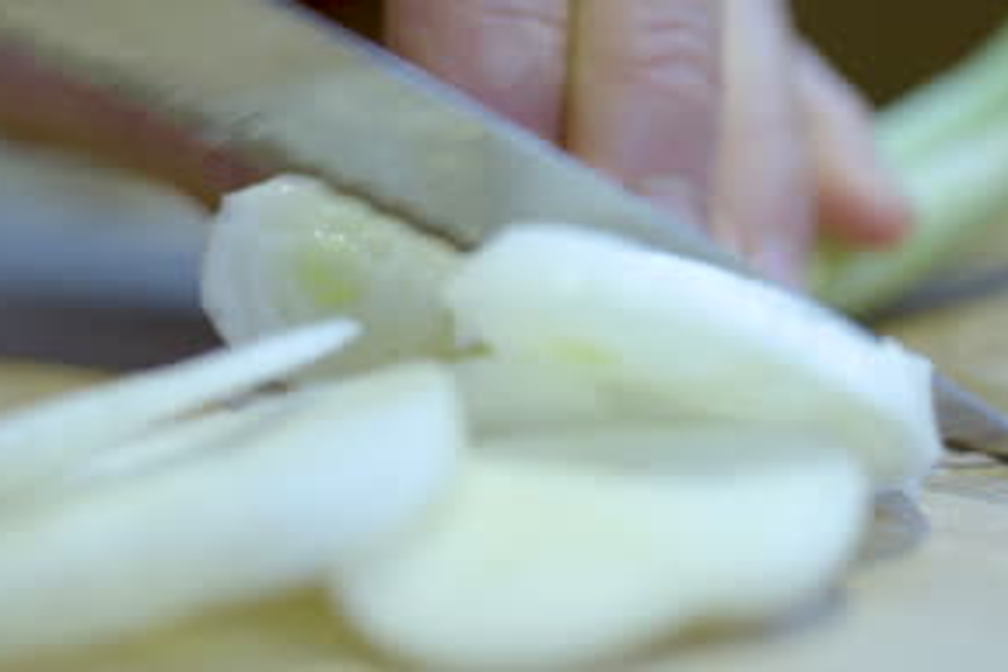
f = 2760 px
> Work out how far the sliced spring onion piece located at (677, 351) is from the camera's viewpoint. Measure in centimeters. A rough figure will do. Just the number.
25
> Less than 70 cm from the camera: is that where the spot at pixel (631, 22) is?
Yes.
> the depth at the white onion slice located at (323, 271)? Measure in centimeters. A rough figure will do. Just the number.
28
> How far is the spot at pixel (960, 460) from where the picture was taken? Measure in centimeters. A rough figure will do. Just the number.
29
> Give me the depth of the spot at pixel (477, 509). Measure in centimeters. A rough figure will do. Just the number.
24
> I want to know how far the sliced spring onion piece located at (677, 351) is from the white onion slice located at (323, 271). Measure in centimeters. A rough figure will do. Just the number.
4
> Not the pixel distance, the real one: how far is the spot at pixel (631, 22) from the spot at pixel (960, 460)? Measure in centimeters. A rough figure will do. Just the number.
7
